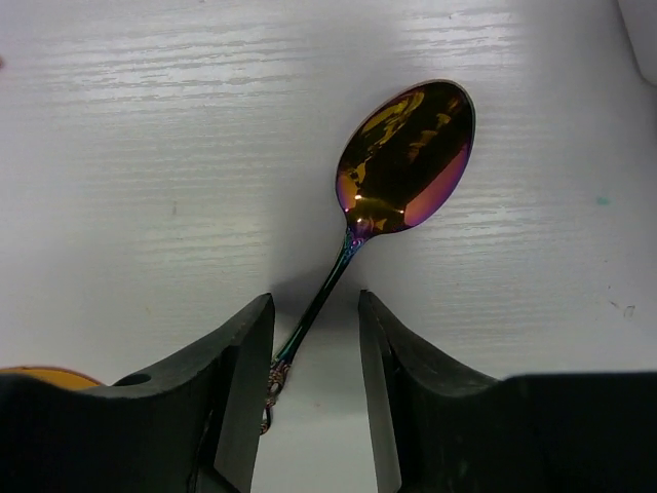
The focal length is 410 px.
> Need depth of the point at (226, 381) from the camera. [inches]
3.3 inches.
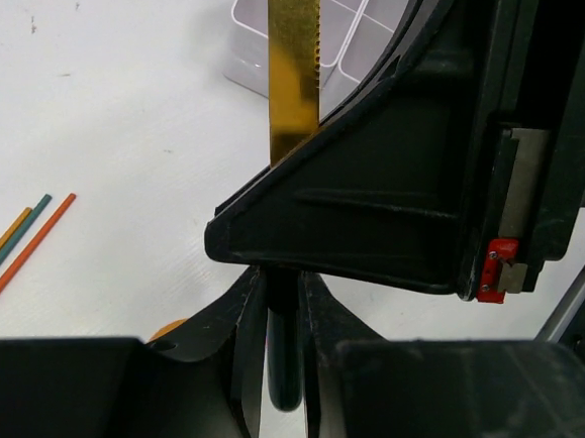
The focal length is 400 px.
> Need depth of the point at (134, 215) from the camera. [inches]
12.2 inches.
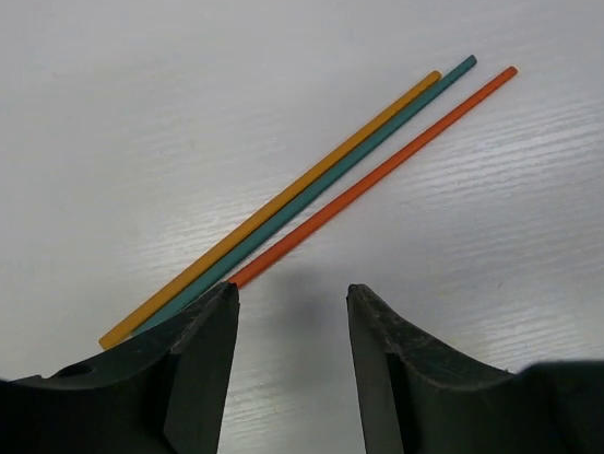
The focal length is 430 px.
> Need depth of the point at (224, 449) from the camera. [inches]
7.3 inches.
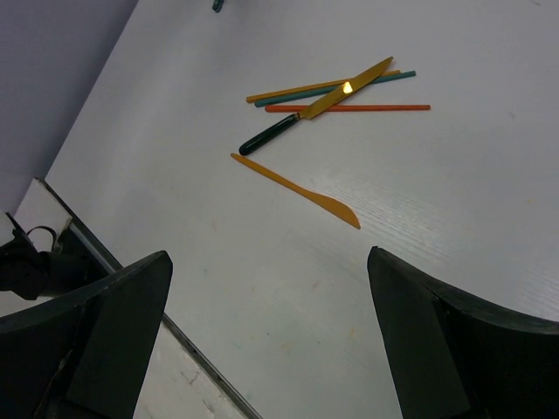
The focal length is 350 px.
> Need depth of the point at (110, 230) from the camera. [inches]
20.4 inches.
